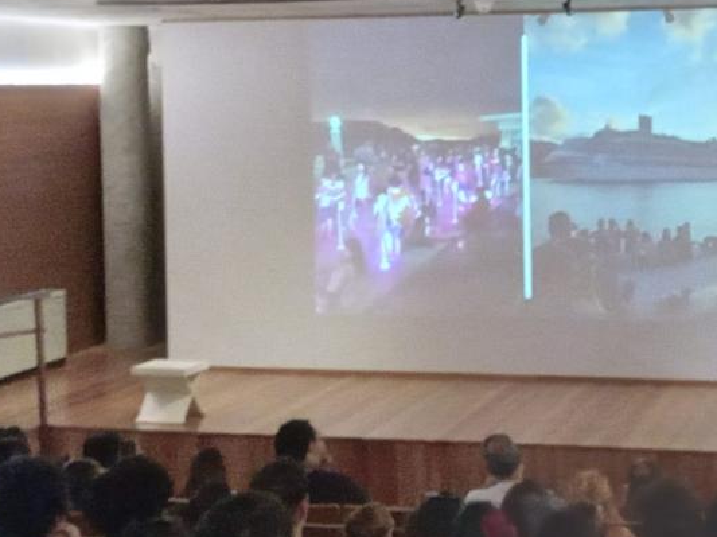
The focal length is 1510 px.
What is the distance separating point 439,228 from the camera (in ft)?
33.4

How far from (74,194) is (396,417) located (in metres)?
3.92

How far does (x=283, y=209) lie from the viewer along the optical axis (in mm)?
10478

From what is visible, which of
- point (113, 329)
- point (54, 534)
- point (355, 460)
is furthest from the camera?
point (113, 329)

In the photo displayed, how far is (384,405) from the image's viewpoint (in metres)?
9.23

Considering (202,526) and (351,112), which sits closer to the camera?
(202,526)

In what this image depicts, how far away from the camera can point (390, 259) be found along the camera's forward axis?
1035 cm

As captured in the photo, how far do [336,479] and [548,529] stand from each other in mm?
2352

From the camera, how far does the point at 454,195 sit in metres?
10.1

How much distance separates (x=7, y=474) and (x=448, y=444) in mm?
4521

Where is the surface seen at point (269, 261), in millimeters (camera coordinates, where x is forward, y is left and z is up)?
(10524, 610, 48)

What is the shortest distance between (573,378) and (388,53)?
8.20 feet

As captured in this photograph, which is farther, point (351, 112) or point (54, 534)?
point (351, 112)

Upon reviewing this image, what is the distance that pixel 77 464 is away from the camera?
16.6ft

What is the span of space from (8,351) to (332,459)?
10.3 ft

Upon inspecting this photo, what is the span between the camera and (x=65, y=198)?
37.7ft

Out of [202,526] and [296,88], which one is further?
[296,88]

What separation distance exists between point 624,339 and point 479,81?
6.37 ft

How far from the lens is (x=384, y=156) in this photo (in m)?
10.3

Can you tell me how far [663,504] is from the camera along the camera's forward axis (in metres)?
3.71

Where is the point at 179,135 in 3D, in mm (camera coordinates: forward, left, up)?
(10629, 1244, 929)

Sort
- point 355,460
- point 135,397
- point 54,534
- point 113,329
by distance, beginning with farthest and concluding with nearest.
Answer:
point 113,329
point 135,397
point 355,460
point 54,534

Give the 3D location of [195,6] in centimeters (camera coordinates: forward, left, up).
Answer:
(925, 99, 160)
